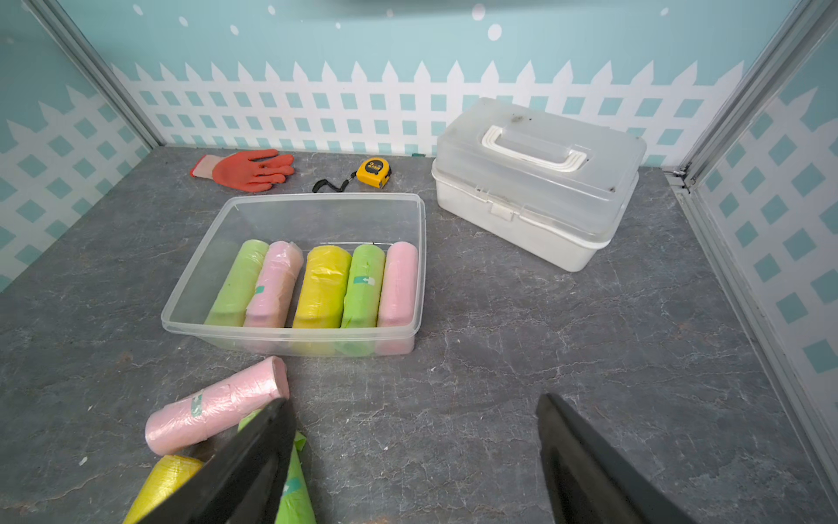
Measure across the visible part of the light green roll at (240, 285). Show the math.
True size: about 4.6 cm
Endpoints: (225, 279), (254, 292)
Apparent size = sqrt((254 - 225)^2 + (292 - 279)^2) = 32 px
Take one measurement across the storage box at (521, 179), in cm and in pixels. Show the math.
True size: about 25.2 cm
Endpoints: (437, 156), (624, 209)
Apparent size = sqrt((624 - 437)^2 + (209 - 156)^2) = 194 px
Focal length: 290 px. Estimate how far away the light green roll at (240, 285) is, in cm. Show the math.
Depth = focal length * true size / apparent size = 290 * 4.6 / 32 = 41.7 cm
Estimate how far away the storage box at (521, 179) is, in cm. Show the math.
Depth = focal length * true size / apparent size = 290 * 25.2 / 194 = 37.7 cm
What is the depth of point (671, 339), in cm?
36.8
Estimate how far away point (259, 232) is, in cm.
48.3
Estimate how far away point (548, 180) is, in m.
0.366
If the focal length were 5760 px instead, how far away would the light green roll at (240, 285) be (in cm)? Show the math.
Depth = focal length * true size / apparent size = 5760 * 4.6 / 32 = 828.0 cm
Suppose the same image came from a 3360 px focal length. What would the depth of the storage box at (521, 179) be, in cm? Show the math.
Depth = focal length * true size / apparent size = 3360 * 25.2 / 194 = 436.5 cm
